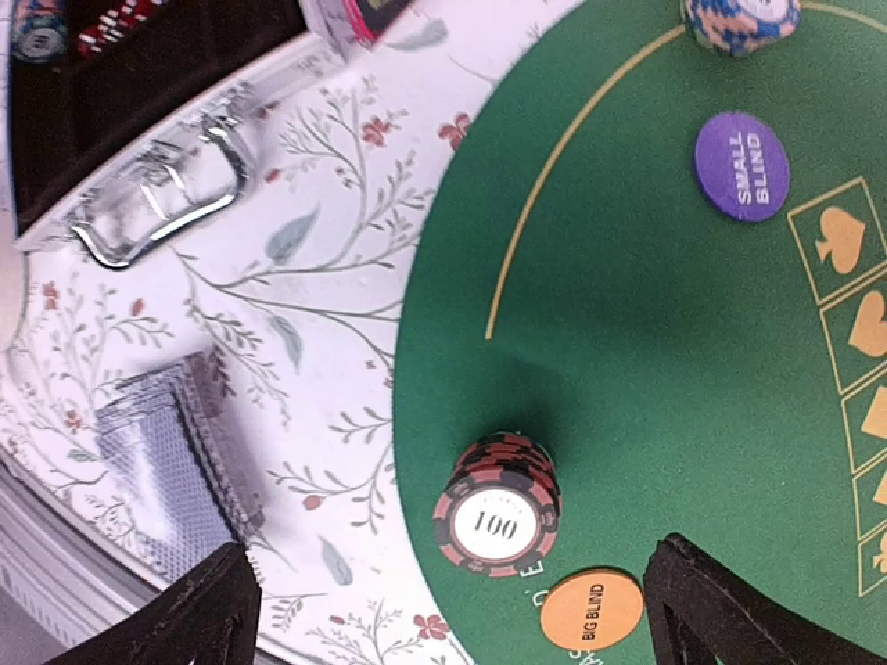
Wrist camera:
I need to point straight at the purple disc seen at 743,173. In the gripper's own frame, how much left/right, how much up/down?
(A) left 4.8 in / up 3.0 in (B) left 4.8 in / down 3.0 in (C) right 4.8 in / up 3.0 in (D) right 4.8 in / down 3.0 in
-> (C) right 4.8 in / up 3.0 in
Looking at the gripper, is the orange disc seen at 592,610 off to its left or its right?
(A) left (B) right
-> (B) right
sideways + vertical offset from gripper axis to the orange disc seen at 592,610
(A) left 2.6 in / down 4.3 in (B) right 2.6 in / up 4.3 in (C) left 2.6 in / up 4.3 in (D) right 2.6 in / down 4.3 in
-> (D) right 2.6 in / down 4.3 in
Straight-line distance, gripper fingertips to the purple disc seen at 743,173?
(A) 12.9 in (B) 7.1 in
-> (B) 7.1 in
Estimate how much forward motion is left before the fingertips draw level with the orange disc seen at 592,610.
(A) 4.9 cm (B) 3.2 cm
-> (A) 4.9 cm
